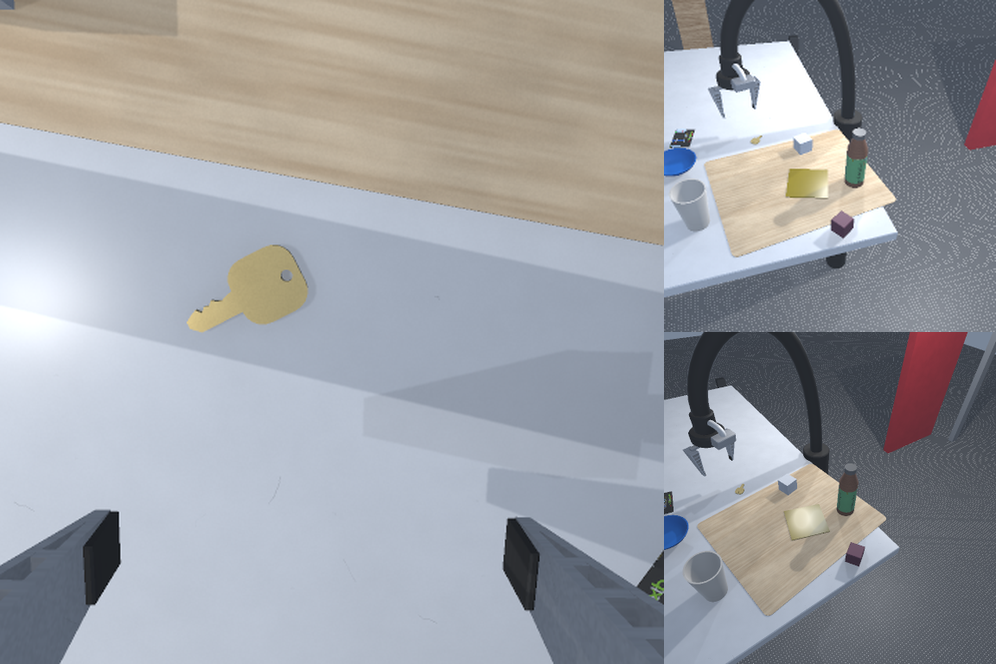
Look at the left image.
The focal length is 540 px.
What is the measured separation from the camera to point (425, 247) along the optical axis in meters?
0.183

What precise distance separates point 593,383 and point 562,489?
0.041m

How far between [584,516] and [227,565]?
135mm

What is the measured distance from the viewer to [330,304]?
18.6 cm

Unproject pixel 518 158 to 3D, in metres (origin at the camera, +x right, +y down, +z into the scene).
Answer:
(0.061, -0.057, 0.176)

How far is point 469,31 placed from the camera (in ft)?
0.553

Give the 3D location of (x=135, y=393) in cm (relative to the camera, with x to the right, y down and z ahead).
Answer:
(-6.9, 2.2, 19.2)

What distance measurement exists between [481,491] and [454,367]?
0.161ft

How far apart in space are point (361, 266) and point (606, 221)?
8.3 cm

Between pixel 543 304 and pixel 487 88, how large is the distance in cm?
7.3

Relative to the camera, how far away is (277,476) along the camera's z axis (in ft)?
0.650

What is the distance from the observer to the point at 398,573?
0.206m

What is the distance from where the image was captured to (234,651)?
212 millimetres

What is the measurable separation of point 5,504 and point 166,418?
6.9 cm

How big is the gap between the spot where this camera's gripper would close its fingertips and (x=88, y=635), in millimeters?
148

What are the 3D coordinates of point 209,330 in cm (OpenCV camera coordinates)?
(-4.2, -0.1, 18.8)

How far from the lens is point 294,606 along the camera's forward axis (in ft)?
0.684

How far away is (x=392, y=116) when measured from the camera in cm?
17.3

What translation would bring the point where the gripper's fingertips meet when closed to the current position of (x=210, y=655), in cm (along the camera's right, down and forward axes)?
(-4.3, 8.1, 9.4)

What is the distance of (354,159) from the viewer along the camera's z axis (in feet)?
0.576
